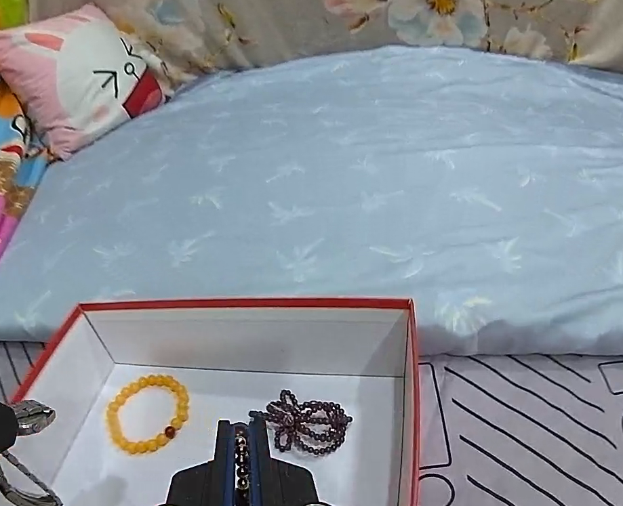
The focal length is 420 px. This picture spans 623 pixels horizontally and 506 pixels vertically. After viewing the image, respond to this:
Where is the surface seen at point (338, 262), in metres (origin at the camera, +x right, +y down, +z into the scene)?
(0.020, 0.007, 0.313)

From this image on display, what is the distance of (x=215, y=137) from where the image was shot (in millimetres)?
593

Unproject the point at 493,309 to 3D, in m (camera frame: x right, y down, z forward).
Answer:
(0.117, 0.032, 0.251)

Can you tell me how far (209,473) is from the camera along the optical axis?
0.083 meters

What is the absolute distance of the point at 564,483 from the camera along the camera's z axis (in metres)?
0.178

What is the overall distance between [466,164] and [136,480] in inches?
16.63

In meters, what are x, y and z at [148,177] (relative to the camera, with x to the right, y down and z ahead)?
(-0.204, -0.103, 0.510)

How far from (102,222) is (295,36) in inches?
26.96

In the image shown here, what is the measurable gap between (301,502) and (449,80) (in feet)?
2.645

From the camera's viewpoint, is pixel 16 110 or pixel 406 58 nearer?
pixel 16 110

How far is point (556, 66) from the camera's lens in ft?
2.587

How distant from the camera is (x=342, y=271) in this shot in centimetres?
30.3

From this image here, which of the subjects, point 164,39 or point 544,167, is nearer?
point 544,167

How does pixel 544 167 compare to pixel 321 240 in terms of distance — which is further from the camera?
pixel 544 167

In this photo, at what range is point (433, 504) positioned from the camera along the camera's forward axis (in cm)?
18.6

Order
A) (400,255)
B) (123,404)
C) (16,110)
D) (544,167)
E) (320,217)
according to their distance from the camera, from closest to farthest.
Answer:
(123,404), (400,255), (320,217), (544,167), (16,110)

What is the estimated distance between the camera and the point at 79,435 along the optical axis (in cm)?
24.2

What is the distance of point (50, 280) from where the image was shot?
34.8cm

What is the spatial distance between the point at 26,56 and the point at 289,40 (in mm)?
566

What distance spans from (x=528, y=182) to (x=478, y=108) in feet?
0.868

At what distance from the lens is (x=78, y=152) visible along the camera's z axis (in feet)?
2.329

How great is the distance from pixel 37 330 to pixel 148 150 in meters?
0.376

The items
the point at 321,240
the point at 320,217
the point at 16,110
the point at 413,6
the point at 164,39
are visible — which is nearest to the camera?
the point at 321,240
